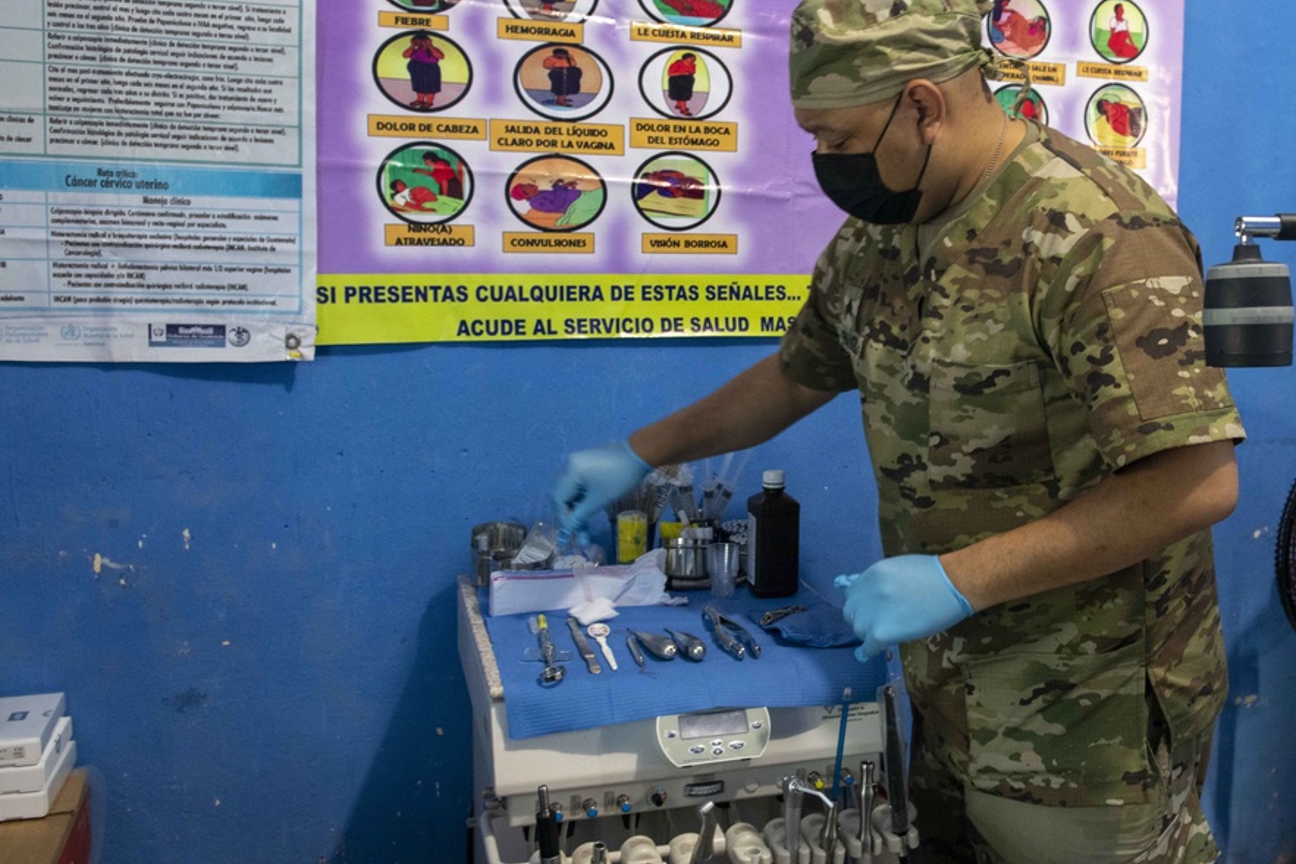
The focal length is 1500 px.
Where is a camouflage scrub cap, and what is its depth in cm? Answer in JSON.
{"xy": [884, 38], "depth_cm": 170.7}
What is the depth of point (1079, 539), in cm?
165.3
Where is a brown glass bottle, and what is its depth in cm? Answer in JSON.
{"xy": [772, 540], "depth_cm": 219.0}
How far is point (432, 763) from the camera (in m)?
2.40
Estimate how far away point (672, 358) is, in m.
2.39
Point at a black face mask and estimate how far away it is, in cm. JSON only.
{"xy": [868, 184], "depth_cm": 178.6}
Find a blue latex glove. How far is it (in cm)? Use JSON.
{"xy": [900, 602], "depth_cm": 173.7}
